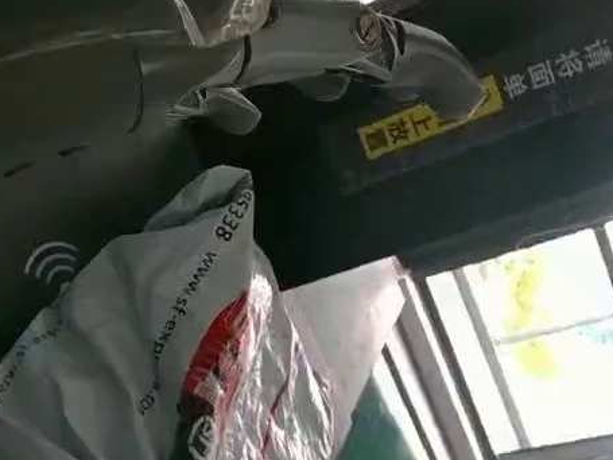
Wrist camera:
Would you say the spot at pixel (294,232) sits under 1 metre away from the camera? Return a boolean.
True
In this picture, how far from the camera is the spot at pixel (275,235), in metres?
It's 0.427 metres away.
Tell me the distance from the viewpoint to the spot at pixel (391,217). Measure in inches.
Maybe 15.4 inches.
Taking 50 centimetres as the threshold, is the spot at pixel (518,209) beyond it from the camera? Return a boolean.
False
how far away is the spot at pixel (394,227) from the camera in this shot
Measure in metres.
It's roughly 0.394 metres from the lens.
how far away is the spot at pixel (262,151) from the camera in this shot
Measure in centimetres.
Maybe 41.4 centimetres.
